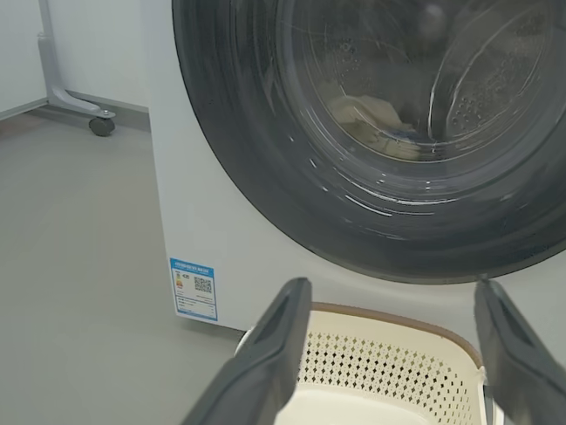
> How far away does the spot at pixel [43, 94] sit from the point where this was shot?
approx. 50.3in
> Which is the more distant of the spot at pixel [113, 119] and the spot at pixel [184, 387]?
the spot at pixel [113, 119]
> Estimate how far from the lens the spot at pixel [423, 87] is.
approx. 17.3in
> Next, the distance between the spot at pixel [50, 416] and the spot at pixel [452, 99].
approx. 24.4in
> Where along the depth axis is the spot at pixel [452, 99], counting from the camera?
approx. 17.1in
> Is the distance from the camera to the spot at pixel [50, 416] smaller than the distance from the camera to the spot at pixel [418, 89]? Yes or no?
no
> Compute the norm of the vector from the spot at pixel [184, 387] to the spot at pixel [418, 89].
approx. 19.7in
